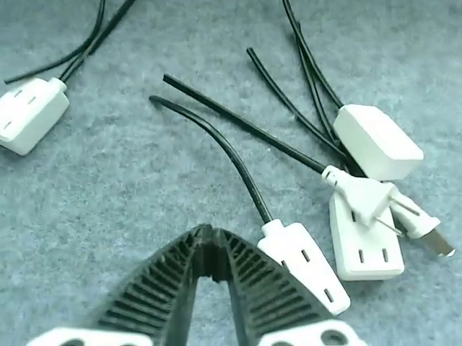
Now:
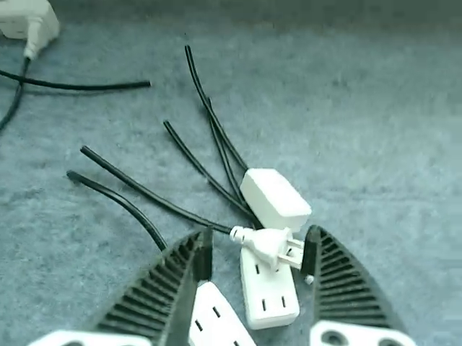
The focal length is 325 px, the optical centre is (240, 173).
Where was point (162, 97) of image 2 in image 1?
[245, 22]
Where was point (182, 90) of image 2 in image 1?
[266, 14]
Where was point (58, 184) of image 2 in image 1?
[137, 111]
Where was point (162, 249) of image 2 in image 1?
[245, 185]
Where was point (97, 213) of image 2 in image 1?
[176, 143]
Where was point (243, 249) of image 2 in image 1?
[335, 194]
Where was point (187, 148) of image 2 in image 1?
[272, 80]
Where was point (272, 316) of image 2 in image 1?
[370, 270]
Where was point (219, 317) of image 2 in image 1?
[308, 261]
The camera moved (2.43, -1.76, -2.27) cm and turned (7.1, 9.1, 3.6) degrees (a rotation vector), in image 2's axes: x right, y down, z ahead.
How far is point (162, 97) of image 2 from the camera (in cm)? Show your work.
Same point in image 1: (245, 22)
Lens distortion: small
Without the rotation = (245, 22) rotated by (-7.1, -9.1, -3.6) degrees = (186, 69)
Shift in y = 69 - 97 = -28 px
Pixels from centre = 69 - 173 = -104 px
Depth = (focal length × move down - pixels from centre × move ahead) / shift = (325 × (-1.76) - (-104) × (-2.27)) / (-28) = (-572 - 236.08) / (-28) = -808.08 / (-28) = 28.9 cm
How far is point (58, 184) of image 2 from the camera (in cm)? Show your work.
Same point in image 1: (137, 111)
Lens distortion: small
Without the rotation = (137, 111) rotated by (-7.1, -9.1, -3.6) degrees = (76, 158)
Shift in y = 158 - 184 = -26 px
Pixels from centre = 158 - 173 = -15 px
Depth = (focal length × move down - pixels from centre × move ahead) / shift = (325 × (-1.76) - (-15) × (-2.27)) / (-26) = (-572 - 34.05) / (-26) = -606.05 / (-26) = 23.3 cm
